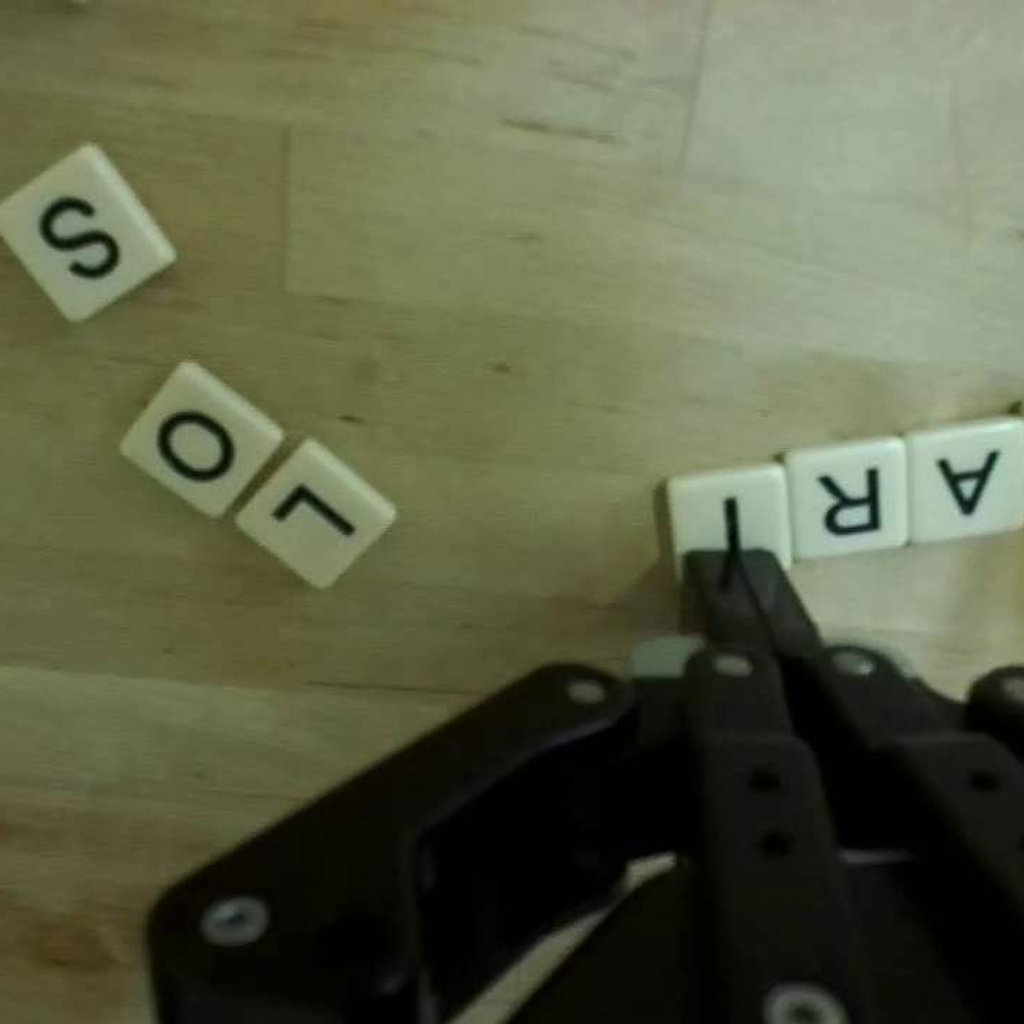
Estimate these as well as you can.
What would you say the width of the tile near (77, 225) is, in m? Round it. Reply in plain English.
A grasp on the tile near (77, 225) requires a jaw opening of about 0.02 m.

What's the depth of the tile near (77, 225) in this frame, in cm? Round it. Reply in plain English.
Along the camera's viewing axis, the tile near (77, 225) is 15 cm out.

